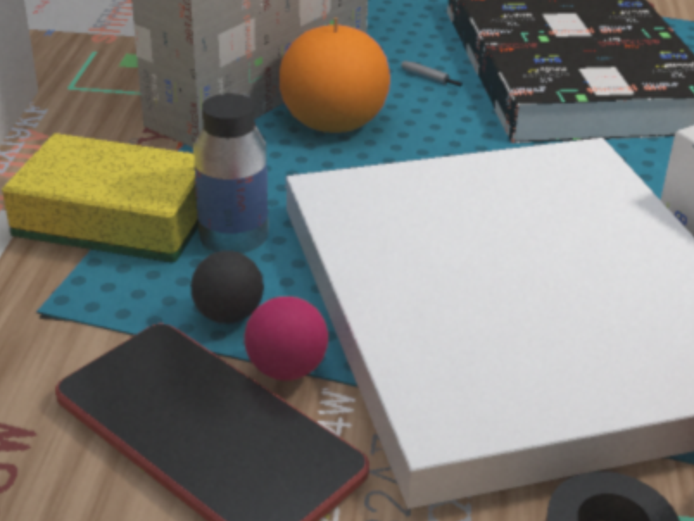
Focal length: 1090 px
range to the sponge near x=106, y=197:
63.7cm
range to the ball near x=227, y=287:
57.6cm
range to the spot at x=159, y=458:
51.0cm
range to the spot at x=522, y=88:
77.0cm
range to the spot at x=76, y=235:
65.0cm
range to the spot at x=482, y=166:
69.4cm
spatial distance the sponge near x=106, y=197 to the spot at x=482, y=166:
23.5cm
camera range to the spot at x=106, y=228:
64.1cm
